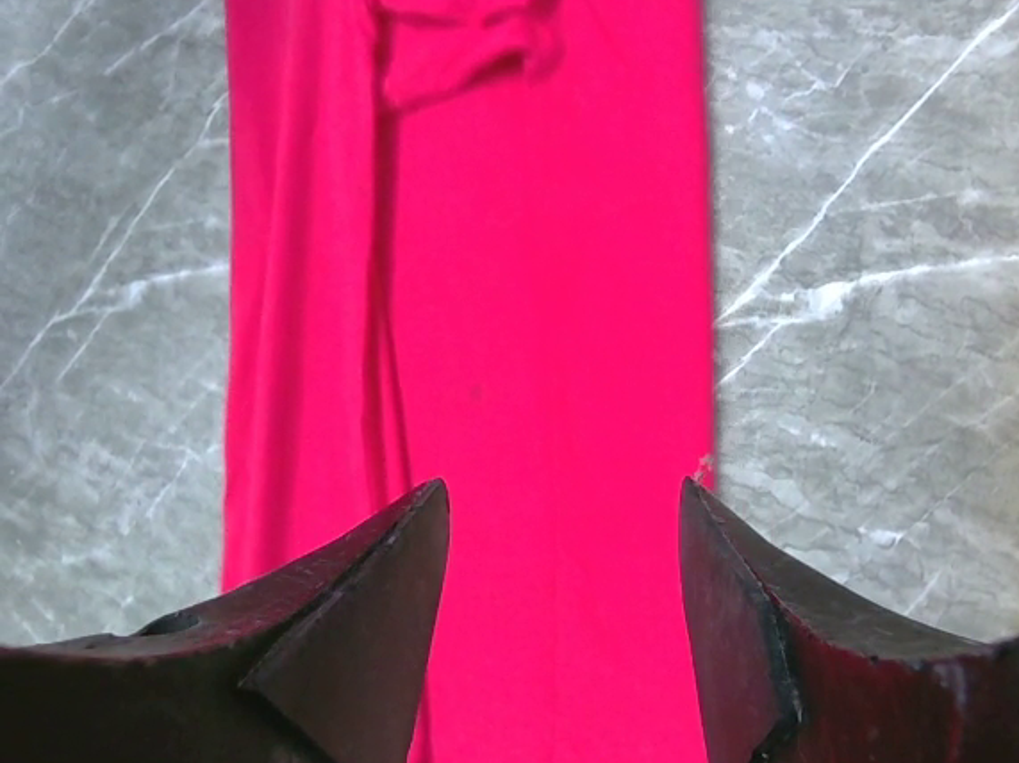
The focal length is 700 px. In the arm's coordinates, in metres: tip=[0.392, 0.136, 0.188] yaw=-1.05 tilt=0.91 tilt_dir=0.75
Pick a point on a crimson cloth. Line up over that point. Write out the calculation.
Crimson cloth: pixel (470, 307)
Spot straight below the gripper: (684, 454)
Gap right in the image ≈ -0.104 m
Gap up in the image ≈ 0.070 m
Image right, in the arm's axes = (cos(yaw), sin(yaw)) = (cos(-1.05), sin(-1.05)) = (0.498, -0.867)
Image up, in the arm's axes = (-sin(yaw), cos(yaw)) = (0.867, 0.498)
Move = gap right × image right + gap up × image up = -0.104 × (0.498, -0.867) + 0.070 × (0.867, 0.498) = (0.009, 0.125) m
Goal = tip + move = (0.392, 0.136) + (0.009, 0.125) = (0.401, 0.261) m
Distance to move = √(0.009² + 0.125²) = 0.125 m
Lined up before moving (within 0.02 m)? 0.125 ≥ 0.02, so no
